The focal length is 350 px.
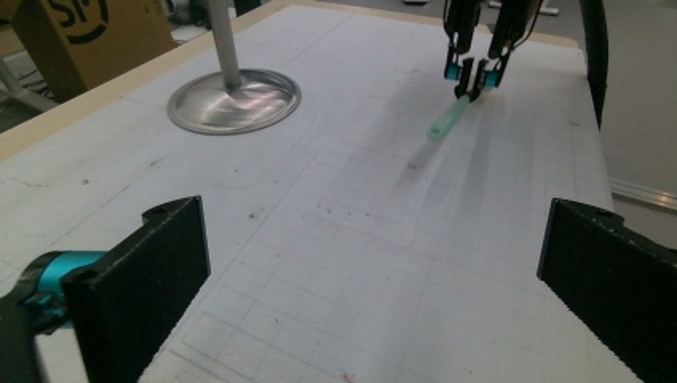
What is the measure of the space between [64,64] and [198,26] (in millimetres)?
989

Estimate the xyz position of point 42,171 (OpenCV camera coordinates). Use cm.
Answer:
(-26.1, -1.7, 30.3)

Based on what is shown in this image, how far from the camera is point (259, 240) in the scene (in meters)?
0.251

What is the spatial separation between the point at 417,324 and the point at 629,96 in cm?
198.5

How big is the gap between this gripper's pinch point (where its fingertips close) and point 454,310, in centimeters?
13.4

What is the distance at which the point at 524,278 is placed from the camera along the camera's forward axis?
22.9 cm

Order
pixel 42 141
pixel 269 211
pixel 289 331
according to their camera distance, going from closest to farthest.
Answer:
1. pixel 289 331
2. pixel 269 211
3. pixel 42 141

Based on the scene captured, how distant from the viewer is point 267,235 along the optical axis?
254mm

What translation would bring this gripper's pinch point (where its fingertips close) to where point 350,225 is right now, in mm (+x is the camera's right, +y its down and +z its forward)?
(-1, 19, 148)

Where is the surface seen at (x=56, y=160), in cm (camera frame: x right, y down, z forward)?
(-25.8, -2.8, 31.4)

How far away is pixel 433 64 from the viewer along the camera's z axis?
471mm

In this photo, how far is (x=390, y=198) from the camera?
0.928 ft

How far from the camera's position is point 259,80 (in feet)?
1.374

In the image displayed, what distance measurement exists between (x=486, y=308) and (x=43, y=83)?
2.102 metres

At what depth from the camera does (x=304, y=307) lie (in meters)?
0.213

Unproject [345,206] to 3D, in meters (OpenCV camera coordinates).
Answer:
(0.005, 0.012, 0.276)

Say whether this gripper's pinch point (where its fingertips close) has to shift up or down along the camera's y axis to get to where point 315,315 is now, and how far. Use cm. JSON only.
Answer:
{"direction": "down", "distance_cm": 6.8}

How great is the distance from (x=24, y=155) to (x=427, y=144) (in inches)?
14.87

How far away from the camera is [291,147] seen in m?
0.331

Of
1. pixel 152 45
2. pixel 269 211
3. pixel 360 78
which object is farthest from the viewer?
pixel 152 45

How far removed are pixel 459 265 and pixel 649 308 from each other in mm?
179

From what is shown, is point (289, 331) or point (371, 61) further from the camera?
point (371, 61)

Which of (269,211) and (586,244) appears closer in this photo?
(586,244)

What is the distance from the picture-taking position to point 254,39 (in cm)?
52.8

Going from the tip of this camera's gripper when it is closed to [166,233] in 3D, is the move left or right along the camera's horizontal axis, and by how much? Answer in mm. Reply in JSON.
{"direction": "left", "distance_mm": 49}

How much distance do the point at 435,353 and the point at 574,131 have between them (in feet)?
0.965

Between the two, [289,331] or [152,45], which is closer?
[289,331]
